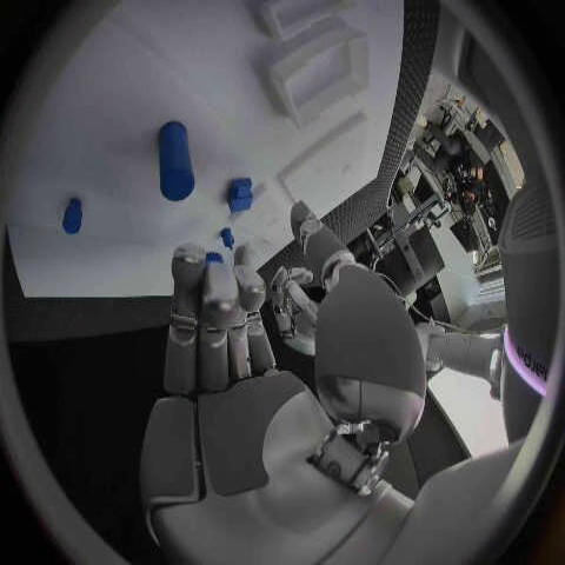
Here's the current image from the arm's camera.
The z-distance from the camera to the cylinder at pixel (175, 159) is 5.3 centimetres.
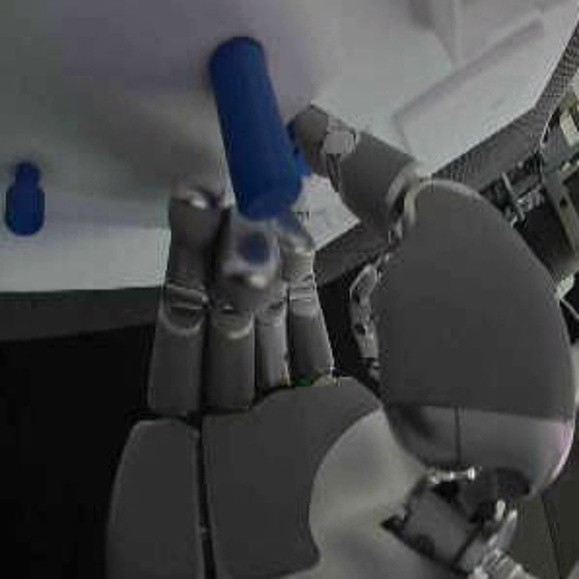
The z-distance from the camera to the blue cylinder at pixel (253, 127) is 5.2 centimetres.
